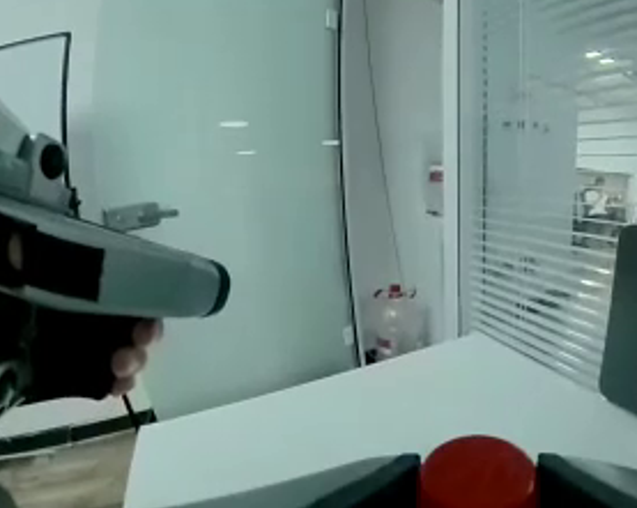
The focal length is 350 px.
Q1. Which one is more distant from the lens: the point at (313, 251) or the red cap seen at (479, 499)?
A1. The point at (313, 251).

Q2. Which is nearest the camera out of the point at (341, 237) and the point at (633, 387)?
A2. The point at (633, 387).

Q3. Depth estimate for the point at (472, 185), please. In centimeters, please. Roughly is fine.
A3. 63 centimeters.

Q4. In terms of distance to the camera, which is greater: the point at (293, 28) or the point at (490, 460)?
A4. The point at (293, 28).

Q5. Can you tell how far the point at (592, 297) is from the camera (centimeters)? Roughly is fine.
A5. 37 centimeters.

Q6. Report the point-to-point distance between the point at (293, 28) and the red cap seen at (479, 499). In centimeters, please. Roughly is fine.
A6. 167 centimeters.

